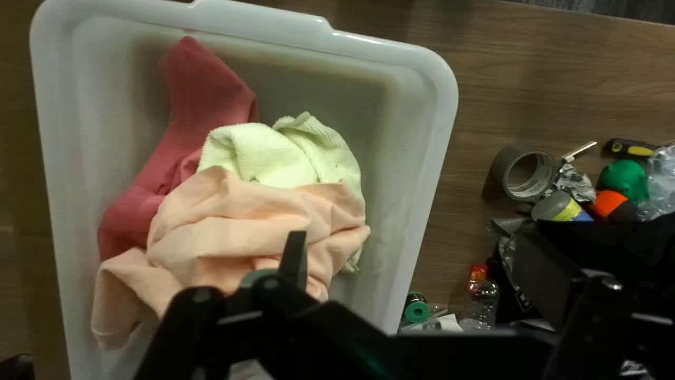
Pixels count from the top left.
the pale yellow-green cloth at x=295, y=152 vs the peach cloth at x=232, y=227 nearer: The peach cloth
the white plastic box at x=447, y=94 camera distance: 261 mm
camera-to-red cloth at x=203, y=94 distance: 319 mm
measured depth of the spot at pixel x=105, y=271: 280 mm
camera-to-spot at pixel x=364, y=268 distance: 393 mm
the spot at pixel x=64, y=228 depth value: 282 mm
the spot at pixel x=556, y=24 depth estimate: 593 mm
